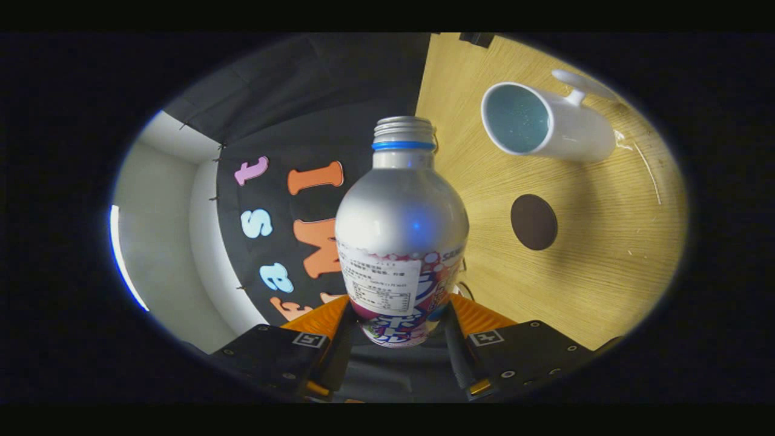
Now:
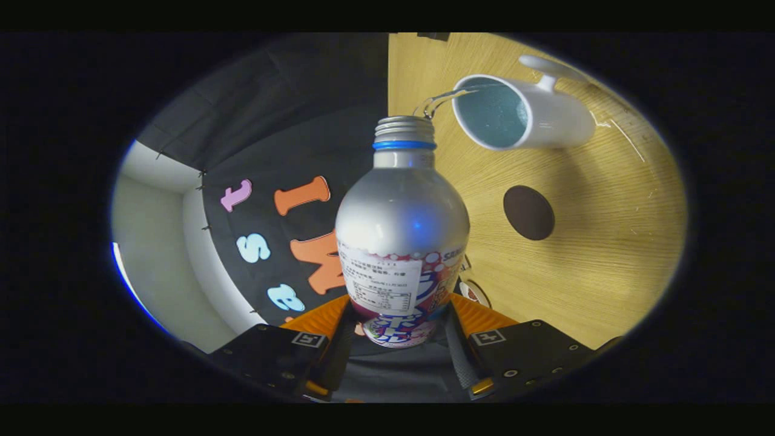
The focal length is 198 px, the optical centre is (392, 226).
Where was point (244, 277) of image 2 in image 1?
[240, 251]
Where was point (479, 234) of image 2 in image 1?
[481, 238]
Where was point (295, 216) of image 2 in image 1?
[304, 197]
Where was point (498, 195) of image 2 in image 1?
[508, 202]
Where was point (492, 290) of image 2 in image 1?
[481, 296]
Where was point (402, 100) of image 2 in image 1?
[433, 99]
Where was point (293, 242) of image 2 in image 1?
[297, 222]
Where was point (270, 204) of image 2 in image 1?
[283, 182]
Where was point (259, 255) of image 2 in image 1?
[260, 231]
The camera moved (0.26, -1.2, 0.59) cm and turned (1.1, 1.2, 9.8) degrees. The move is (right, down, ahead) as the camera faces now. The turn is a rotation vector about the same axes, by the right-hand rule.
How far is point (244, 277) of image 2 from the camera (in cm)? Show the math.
In image 1: (240, 251)
Lens distortion: too large to triangulate
Depth ≈ 76.1 cm
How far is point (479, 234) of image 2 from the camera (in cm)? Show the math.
In image 1: (481, 238)
Lens distortion: small
With the camera's turn undone = (481, 238) rotated by (-1.1, -1.2, -9.8) degrees = (477, 227)
Parallax in y = 227 − 234 = -7 px, too small to triangulate
Depth ≈ 34.2 cm
